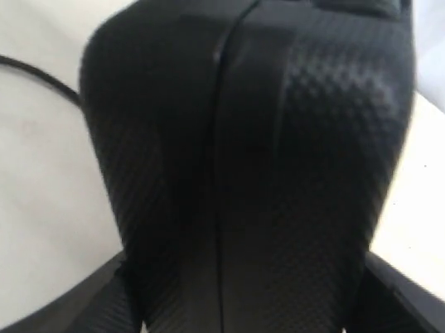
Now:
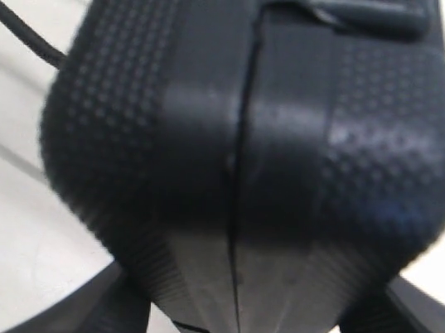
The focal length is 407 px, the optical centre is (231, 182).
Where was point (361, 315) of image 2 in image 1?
on the gripper
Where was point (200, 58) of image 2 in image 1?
out of view
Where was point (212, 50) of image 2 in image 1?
out of view
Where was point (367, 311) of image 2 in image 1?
on the gripper
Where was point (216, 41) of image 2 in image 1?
out of view
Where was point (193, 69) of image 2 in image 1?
out of view
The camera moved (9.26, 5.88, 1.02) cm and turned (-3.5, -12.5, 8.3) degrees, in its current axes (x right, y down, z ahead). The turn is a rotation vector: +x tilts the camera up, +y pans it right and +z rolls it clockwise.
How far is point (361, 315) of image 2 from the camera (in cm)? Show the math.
In image 1: it moves with the camera, so can't triangulate
Depth by eye ~ 10.1 cm
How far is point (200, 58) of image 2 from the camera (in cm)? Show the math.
In image 1: out of view, so can't triangulate
Depth by eye ~ 5.5 cm
